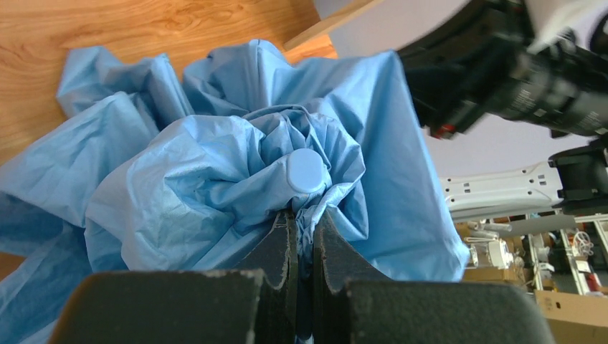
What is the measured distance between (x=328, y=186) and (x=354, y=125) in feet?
0.208

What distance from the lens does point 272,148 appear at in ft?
0.462

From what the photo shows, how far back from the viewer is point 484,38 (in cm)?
19.1

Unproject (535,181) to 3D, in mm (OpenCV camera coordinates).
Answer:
(343, 10, 464)

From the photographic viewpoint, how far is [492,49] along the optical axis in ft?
0.635

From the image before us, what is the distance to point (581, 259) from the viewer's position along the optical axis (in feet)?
11.786

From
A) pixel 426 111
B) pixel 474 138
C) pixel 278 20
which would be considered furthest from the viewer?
pixel 474 138

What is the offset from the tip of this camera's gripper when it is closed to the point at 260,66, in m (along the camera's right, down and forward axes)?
(-0.028, -0.083, 0.038)

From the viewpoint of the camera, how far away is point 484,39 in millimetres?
191

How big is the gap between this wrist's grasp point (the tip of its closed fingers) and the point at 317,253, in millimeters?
60

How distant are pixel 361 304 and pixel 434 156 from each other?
2.829 feet

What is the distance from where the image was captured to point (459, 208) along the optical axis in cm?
49.6

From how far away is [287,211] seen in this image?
0.129 m

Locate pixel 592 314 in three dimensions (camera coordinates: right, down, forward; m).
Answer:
(2.654, 1.308, 2.882)

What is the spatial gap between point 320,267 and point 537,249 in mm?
4810

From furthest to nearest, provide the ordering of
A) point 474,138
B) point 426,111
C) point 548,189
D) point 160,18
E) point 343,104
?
point 474,138
point 548,189
point 160,18
point 426,111
point 343,104

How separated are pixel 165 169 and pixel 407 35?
0.704 meters

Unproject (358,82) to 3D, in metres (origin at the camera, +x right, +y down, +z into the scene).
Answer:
(0.030, -0.057, 0.192)

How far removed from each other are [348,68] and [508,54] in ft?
0.334

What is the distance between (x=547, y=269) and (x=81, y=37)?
4.689 meters

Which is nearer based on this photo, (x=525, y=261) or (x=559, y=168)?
(x=559, y=168)

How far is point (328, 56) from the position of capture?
69.2 centimetres

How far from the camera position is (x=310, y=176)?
124 mm

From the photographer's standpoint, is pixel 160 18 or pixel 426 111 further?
pixel 160 18

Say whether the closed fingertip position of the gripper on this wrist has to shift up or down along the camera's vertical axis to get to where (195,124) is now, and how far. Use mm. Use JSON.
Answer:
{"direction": "up", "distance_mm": 40}

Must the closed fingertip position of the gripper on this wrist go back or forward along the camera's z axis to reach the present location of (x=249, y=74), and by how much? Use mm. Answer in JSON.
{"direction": "forward", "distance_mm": 43}

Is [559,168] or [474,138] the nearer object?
[559,168]
